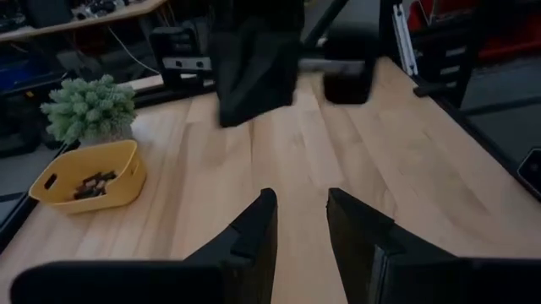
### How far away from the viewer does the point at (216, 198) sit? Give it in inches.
16.0 inches.

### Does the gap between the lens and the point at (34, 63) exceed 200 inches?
No.

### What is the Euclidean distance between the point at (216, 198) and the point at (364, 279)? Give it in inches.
14.0 inches.

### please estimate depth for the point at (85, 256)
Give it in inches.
14.6 inches.

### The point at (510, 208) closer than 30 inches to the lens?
Yes.

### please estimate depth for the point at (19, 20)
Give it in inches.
96.0 inches.

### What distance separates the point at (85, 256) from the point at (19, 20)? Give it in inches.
125.3 inches.

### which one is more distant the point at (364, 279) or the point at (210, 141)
The point at (210, 141).

